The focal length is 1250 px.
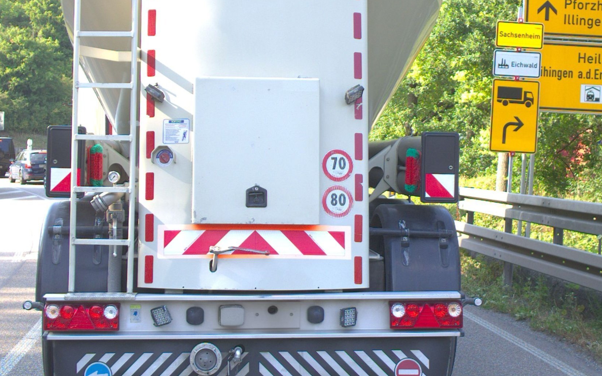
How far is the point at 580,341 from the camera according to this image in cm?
1042

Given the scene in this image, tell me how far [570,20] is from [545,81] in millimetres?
2591

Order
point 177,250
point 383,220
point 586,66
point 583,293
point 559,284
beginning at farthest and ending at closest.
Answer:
point 586,66
point 559,284
point 583,293
point 383,220
point 177,250

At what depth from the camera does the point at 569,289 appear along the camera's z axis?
1243 centimetres

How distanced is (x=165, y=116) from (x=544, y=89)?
8798mm

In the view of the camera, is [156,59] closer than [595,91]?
Yes

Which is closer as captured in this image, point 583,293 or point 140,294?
point 140,294

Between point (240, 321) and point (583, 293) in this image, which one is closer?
point (240, 321)

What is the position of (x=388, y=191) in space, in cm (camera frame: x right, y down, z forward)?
(60, 3, 852)

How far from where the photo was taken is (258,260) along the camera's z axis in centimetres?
714

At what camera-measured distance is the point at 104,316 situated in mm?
6976

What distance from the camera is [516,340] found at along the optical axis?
10756mm

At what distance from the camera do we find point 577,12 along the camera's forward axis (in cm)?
1760

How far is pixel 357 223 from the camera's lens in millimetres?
7315

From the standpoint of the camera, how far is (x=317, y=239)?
7181mm

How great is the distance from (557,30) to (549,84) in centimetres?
247

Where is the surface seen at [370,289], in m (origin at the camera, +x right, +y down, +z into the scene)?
(0.40, 0.59, 7.26)

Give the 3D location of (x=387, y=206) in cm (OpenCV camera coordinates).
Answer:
(62, 13, 898)

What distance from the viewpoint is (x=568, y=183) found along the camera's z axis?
3136 centimetres

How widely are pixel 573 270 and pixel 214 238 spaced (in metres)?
5.34

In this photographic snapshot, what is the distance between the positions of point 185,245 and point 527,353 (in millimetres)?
4006

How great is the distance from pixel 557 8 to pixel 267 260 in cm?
1148

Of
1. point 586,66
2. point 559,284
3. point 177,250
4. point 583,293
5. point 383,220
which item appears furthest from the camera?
point 586,66
